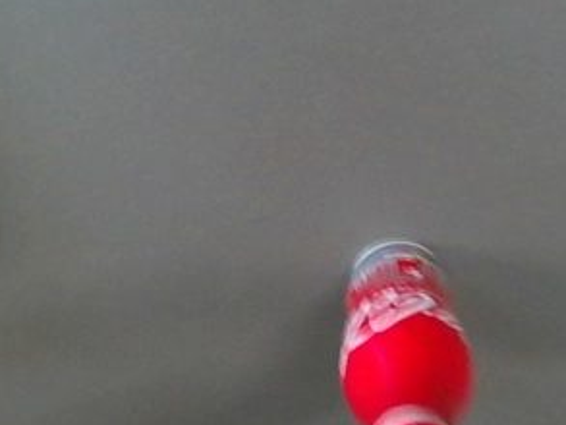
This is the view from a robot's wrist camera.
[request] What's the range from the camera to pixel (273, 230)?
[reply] Roughly 38.6 centimetres.
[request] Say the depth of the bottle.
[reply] About 24.9 centimetres.
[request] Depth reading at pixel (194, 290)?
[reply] 39.7 centimetres or so.
